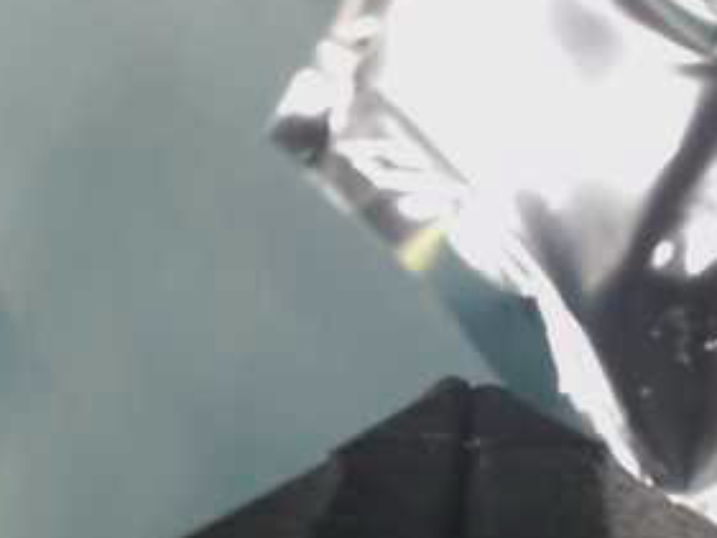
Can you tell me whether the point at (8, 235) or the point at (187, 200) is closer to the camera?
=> It's the point at (187, 200).
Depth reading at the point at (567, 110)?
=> Roughly 33.9 centimeters from the viewpoint.
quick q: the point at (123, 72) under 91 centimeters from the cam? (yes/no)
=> Yes.
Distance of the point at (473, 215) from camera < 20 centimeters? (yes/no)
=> No.
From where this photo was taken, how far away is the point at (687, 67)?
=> Depth: 31.7 centimeters.
